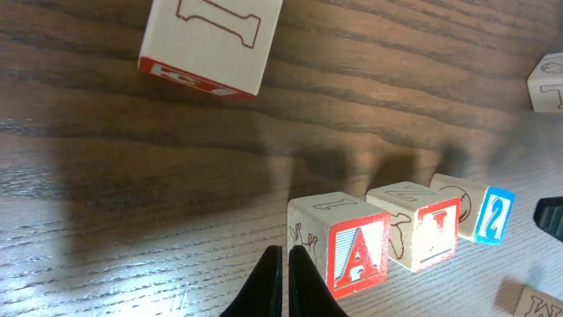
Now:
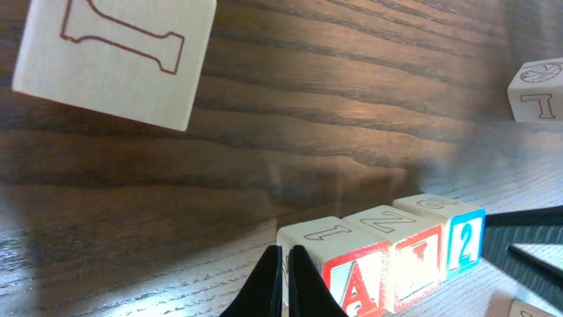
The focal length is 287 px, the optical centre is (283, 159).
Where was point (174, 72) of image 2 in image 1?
[252, 47]
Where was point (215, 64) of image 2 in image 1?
hidden
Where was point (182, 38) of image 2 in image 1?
[259, 19]
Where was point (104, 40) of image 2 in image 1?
[204, 19]
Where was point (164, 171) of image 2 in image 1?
[223, 136]
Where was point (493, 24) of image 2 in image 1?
[517, 16]
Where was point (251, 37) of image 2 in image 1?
[298, 23]
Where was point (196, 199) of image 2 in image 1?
[247, 163]
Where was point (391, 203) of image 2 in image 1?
[413, 180]
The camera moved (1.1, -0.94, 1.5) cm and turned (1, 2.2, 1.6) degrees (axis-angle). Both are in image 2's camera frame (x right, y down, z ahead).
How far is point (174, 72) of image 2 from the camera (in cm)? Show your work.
Match in image 1: (252, 47)
Lens distortion: small
Without the rotation = (252, 47) rotated by (-1, -2.2, -1.6) degrees = (238, 53)
Parallax in x = 238 - 174 = 64 px
Pixels from centre = 238 - 283 = -45 px
Depth = (focal length * move right - pixels from centre * move ahead) / parallax = (287 * 1.1 - (-45) * 1.5) / 64 = (315.7 - (-67.5)) / 64 = 383.2 / 64 = 6.0 cm
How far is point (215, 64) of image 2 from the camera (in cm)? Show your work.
Match in image 1: hidden, so can't triangulate
Estimated depth ≈ 9.3 cm
